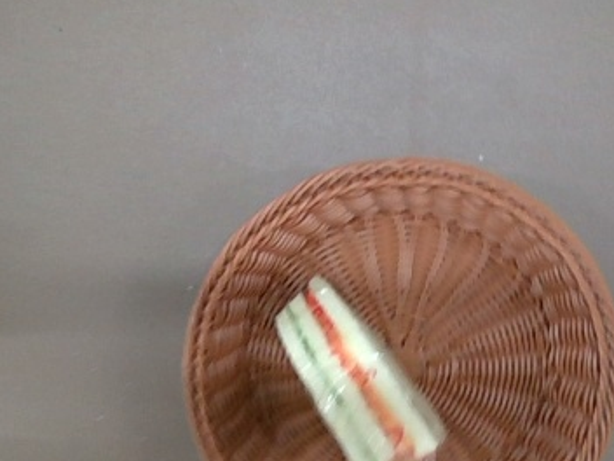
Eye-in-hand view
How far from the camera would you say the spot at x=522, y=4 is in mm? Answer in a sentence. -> It's roughly 467mm from the lens.
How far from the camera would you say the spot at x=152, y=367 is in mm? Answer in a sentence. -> It's roughly 508mm from the lens.
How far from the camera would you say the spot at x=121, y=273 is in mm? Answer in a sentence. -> It's roughly 504mm from the lens.
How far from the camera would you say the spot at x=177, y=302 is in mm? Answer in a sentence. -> It's roughly 503mm from the lens.
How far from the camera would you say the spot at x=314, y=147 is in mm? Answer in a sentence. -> It's roughly 486mm from the lens.
